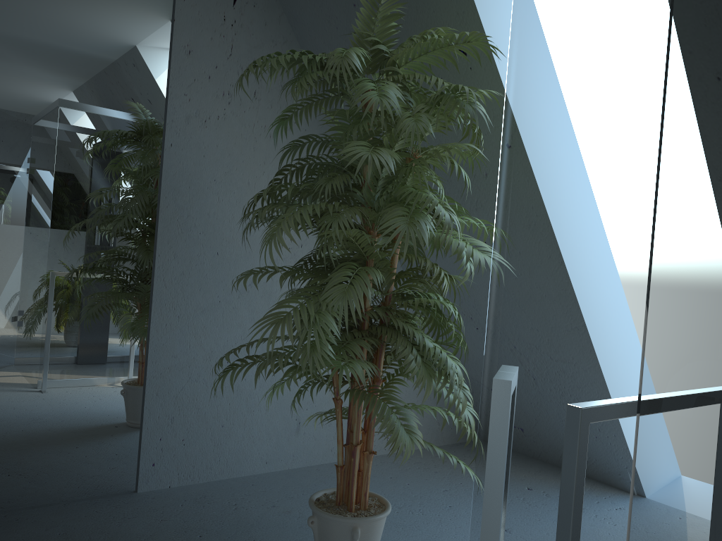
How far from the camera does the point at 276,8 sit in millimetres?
3037

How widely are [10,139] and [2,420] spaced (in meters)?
1.09

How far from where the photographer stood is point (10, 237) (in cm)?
242

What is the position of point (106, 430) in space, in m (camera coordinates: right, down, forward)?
(-1.09, 0.69, 2.67)

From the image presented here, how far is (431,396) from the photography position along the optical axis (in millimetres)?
3811

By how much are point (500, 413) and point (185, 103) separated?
2.65 m

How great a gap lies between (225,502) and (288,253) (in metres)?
1.20

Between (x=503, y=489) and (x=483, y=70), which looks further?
(x=483, y=70)

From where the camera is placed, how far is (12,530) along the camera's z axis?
2.30 m

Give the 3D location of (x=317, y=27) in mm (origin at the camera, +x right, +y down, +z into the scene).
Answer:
(-205, -1148, 2956)

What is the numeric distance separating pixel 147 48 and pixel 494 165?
1572 mm

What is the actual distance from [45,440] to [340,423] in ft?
4.21

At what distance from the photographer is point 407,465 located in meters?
3.43

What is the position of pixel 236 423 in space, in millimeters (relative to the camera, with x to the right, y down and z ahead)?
(-602, 742, 3025)

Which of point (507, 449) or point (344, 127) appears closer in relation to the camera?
point (507, 449)

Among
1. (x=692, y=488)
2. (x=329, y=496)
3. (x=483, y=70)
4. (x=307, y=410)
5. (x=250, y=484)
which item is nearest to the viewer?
(x=692, y=488)

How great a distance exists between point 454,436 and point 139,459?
199 cm

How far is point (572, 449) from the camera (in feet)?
1.50

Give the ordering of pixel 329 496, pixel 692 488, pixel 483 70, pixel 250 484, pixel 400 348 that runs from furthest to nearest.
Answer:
pixel 250 484, pixel 483 70, pixel 329 496, pixel 400 348, pixel 692 488

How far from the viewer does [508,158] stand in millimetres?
476

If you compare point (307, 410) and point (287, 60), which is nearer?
point (287, 60)

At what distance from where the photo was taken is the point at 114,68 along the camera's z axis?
2.61 m

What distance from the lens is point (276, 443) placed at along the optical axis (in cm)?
317
